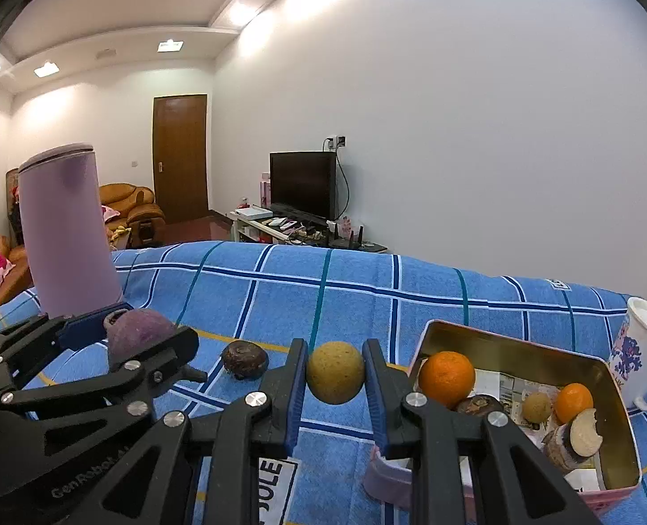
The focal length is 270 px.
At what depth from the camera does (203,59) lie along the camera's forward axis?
10.725 feet

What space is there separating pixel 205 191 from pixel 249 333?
14.699 feet

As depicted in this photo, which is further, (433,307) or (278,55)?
(278,55)

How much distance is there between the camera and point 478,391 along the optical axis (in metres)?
0.19

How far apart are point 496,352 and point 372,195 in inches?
58.74

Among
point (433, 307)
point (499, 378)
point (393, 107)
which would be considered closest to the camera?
point (499, 378)

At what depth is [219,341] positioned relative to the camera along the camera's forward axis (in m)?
0.26

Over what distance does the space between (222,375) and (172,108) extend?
460.1 cm

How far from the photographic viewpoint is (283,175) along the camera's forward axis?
6.748ft

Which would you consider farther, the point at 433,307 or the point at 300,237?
the point at 300,237

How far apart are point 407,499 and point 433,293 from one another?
20.9 centimetres

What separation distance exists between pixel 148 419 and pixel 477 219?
133.6cm

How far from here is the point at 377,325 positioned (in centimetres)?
26.6

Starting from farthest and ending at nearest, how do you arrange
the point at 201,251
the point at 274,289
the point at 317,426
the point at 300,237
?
1. the point at 300,237
2. the point at 201,251
3. the point at 274,289
4. the point at 317,426

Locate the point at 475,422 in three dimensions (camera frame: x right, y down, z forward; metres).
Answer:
(0.045, 0.048, 0.062)

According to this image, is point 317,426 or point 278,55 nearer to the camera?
point 317,426

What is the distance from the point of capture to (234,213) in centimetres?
237.5

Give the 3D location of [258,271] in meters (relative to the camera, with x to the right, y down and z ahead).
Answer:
(-0.075, 0.010, 0.311)

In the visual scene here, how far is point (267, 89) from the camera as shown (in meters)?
2.29

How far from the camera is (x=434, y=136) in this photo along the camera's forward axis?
1.19 meters

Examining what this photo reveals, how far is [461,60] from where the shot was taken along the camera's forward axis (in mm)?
932

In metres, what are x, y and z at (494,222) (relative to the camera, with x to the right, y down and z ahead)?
(0.768, -0.192, 1.054)

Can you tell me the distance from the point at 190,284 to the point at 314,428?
0.746 feet
